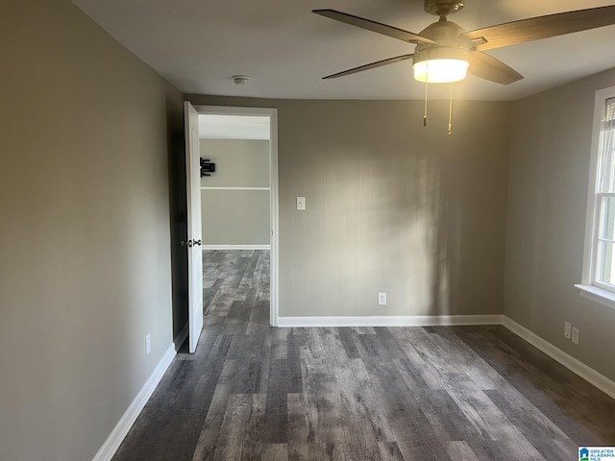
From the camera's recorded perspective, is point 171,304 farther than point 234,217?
No

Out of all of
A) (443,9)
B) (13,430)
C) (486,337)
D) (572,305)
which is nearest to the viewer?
(13,430)

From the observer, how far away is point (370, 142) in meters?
4.11

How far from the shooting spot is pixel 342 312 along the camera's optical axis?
4.27m

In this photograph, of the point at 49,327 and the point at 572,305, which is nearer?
the point at 49,327

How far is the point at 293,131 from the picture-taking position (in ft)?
13.3

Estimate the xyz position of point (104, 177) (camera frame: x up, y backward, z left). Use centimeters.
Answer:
(27, -217, 103)

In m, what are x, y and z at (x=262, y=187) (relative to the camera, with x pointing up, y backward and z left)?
(0.89, -8.90, 0.93)

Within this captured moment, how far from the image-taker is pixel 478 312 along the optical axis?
433cm

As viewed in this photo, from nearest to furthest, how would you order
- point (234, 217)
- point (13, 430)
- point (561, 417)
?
1. point (13, 430)
2. point (561, 417)
3. point (234, 217)

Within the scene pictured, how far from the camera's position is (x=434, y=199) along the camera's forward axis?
13.7 ft

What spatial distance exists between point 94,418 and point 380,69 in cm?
268

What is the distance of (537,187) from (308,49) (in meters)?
2.45

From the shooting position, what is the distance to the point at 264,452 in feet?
7.42

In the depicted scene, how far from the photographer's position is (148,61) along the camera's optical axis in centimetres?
276

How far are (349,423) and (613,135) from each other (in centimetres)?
261

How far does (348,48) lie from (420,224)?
7.17 feet

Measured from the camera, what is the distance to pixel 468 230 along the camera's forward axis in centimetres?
422

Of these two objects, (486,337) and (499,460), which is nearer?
(499,460)

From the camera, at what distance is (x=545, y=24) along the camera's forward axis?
1491 millimetres

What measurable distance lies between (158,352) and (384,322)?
2.20 meters

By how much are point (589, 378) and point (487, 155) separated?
2.12m

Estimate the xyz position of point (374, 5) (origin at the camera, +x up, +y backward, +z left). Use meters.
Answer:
(0.97, -1.84, -0.29)
